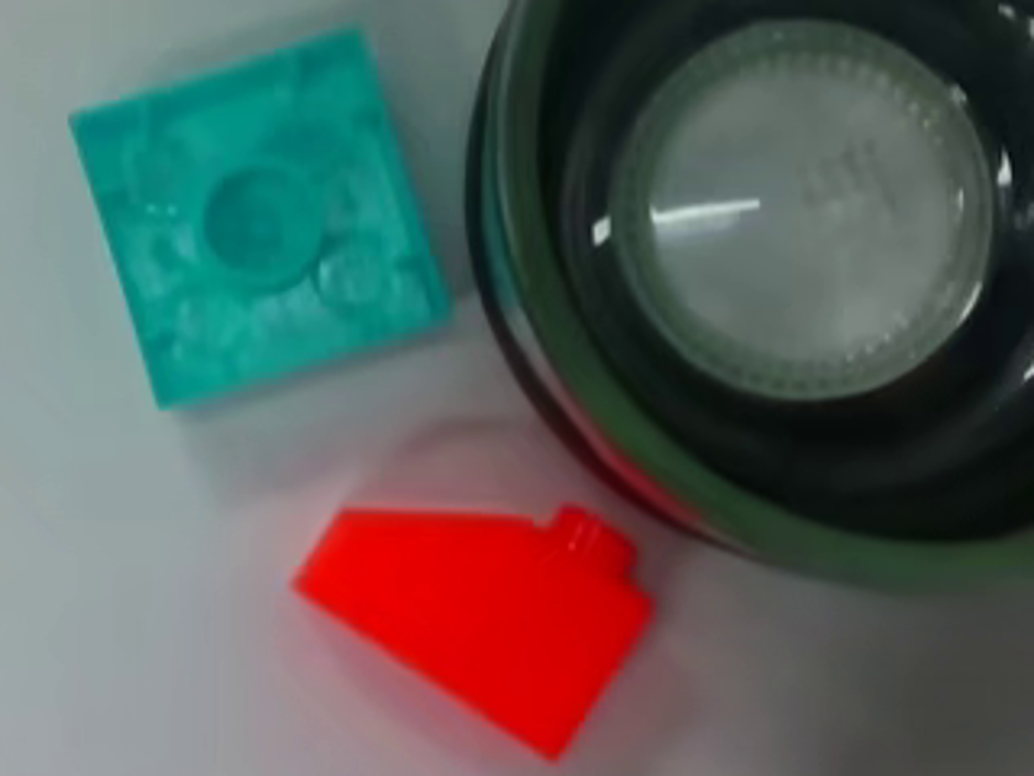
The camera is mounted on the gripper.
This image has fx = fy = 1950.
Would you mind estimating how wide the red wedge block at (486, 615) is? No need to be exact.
approx. 20 millimetres
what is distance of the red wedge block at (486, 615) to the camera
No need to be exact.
approx. 204 millimetres
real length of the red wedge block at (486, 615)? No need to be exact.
approx. 30 millimetres
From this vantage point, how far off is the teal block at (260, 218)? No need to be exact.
approx. 209 millimetres
